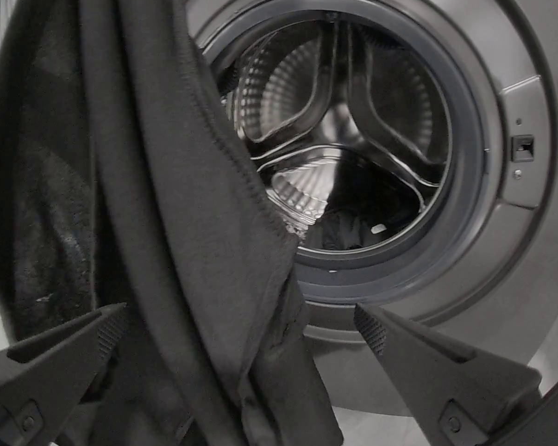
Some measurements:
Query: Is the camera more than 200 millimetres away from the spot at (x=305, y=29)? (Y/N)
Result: Y
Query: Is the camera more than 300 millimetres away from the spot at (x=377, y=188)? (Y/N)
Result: Y
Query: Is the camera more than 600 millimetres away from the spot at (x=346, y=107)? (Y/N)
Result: N
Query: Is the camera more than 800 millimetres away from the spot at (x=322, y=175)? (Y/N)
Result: N
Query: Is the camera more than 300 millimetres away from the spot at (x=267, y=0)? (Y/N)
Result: N
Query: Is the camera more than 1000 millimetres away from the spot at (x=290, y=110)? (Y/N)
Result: N
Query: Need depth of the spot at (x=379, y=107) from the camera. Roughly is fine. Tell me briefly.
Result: The estimated depth of the spot at (x=379, y=107) from the camera is 412 millimetres.
